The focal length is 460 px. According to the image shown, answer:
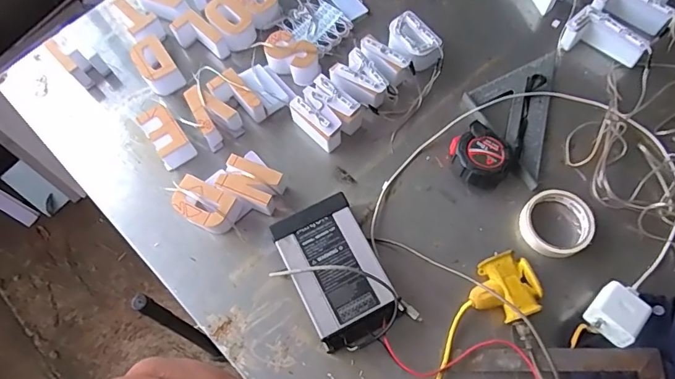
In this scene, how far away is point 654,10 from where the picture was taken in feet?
2.450

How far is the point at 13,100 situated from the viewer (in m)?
0.754

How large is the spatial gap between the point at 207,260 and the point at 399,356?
0.290 metres

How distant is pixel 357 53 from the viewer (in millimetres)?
723

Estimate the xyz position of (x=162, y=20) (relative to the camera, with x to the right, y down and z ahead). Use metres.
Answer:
(-0.291, -0.281, 0.774)

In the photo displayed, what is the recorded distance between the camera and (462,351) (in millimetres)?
587

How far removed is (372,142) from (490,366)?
350 millimetres

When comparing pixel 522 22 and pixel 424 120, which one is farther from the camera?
pixel 522 22

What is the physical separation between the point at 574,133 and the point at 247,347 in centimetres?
57.0

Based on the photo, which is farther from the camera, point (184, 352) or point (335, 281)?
point (184, 352)

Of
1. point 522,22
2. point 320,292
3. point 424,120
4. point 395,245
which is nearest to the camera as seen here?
point 320,292

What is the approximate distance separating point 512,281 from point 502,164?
0.550 ft

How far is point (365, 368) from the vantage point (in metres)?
0.586

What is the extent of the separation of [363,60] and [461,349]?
0.436 m

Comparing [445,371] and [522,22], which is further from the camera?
[522,22]

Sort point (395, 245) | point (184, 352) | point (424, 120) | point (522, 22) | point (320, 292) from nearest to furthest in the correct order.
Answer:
point (320, 292) < point (395, 245) < point (424, 120) < point (522, 22) < point (184, 352)

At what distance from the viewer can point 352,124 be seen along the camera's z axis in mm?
715

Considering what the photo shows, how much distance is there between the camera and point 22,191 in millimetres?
1526

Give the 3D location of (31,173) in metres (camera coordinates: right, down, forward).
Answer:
(-0.994, -0.053, 1.512)

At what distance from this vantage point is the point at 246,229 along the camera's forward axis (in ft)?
2.177

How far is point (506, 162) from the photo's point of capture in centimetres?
66.9

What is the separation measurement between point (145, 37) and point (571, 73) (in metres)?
0.693

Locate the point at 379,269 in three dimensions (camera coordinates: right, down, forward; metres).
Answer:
(0.053, 0.102, 0.590)
